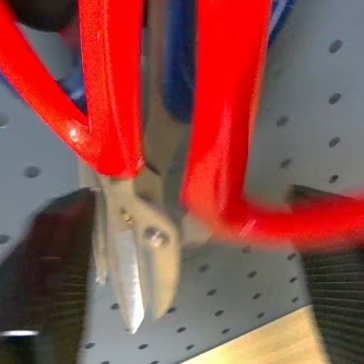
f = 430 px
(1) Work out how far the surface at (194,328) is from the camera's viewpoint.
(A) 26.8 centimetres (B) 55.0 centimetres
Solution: (A)
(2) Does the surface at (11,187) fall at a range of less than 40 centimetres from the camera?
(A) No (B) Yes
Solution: (B)
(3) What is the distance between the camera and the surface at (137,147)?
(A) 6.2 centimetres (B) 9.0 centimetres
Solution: (B)
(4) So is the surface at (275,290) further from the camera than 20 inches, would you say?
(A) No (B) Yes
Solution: (A)
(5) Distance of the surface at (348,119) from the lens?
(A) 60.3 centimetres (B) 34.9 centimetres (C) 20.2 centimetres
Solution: (C)
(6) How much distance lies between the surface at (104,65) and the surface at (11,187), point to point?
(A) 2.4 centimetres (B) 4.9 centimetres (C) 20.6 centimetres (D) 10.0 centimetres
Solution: (D)
